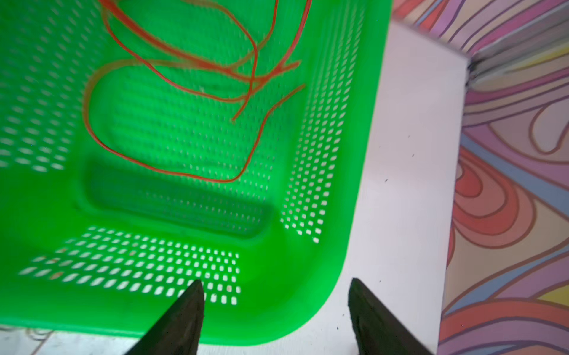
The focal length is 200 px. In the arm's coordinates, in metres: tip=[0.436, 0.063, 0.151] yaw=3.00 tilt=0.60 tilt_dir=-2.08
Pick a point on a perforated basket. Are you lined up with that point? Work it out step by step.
Perforated basket: at (113, 232)
Going straight down, the gripper lands at: (243, 235)
Gap right in the picture ≈ -0.116 m
Gap up in the picture ≈ 0.012 m
Picture right, in the arm's axes = (cos(yaw), sin(yaw)) = (cos(3.00), sin(3.00)) = (-0.990, 0.141)
Picture up, in the arm's axes = (-sin(yaw), cos(yaw)) = (-0.141, -0.990)
Move = gap right × picture right + gap up × picture up = -0.116 × (-0.990, 0.141) + 0.012 × (-0.141, -0.990) = (0.113, -0.028) m
Target = tip + move = (0.436, 0.063) + (0.113, -0.028) = (0.549, 0.035) m
Length of the move = √(0.113² + (-0.028)²) = 0.116 m
Lined up (within 0.02 m)? 0.116 ≥ 0.02, so no
